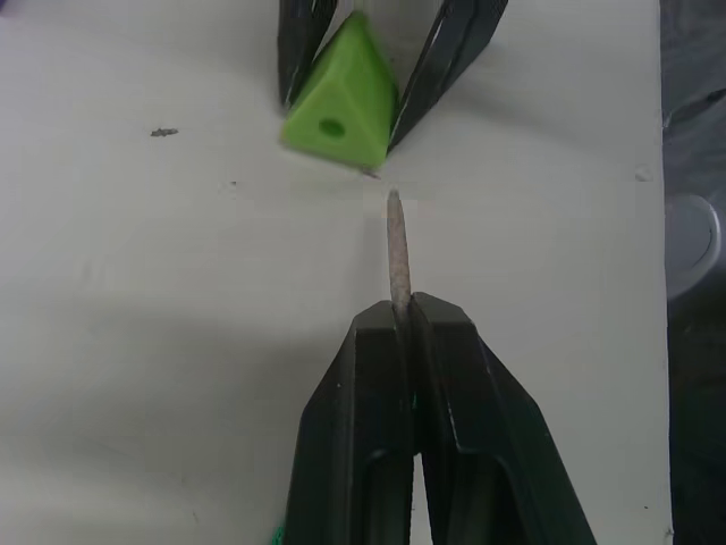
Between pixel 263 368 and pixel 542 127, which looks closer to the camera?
pixel 263 368

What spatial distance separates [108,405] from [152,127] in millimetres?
77

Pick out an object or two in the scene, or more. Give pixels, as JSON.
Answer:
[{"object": "lace", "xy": [397, 243]}]

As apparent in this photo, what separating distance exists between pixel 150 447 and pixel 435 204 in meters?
0.099

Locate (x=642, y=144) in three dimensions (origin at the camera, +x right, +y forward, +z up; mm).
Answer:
(101, 159, 46)

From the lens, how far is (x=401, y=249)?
0.116 m

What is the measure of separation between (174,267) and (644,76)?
0.183 m

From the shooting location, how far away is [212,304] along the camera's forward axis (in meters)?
0.114

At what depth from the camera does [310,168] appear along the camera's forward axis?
0.132 metres

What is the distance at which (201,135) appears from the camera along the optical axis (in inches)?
5.10

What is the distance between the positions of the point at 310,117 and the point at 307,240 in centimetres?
3.4

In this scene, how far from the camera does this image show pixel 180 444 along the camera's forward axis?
103mm

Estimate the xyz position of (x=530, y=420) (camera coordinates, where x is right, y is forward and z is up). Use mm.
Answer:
(24, 63, -21)

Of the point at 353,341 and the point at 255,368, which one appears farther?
the point at 255,368

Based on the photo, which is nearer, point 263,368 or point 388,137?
point 263,368

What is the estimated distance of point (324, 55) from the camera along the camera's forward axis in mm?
127

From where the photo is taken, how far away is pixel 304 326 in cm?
11.6

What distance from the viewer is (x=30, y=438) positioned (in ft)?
0.321
